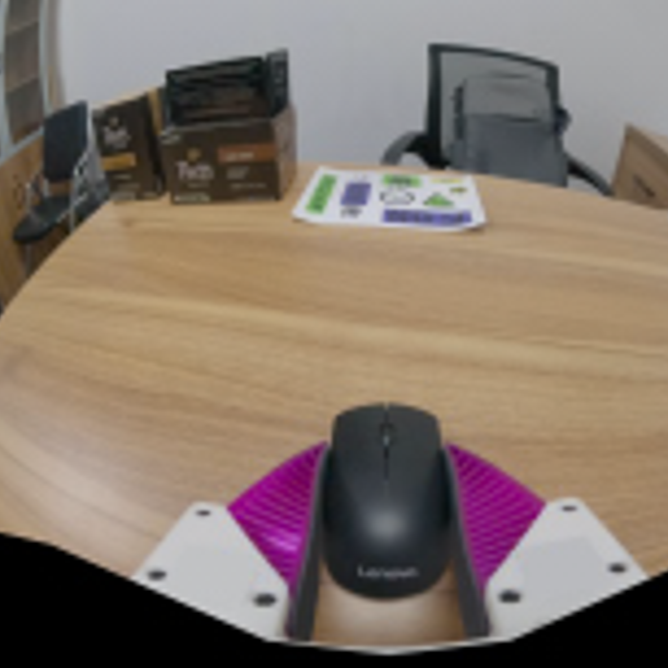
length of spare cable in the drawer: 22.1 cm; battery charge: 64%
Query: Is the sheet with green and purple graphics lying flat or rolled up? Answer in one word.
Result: Flat
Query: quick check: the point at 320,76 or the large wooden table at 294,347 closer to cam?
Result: large wooden table at 294,347
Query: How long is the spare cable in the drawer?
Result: The spare cable in the drawer is 22.1 cm long.
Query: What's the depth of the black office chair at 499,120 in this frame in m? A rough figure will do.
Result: 0.83
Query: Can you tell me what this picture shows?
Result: A gripper with magenta ribbed parts is around a black Lenovo computer mouse at a wooden table, with dark boxes and a sheet of colourful graphics farther back and chairs beyond.
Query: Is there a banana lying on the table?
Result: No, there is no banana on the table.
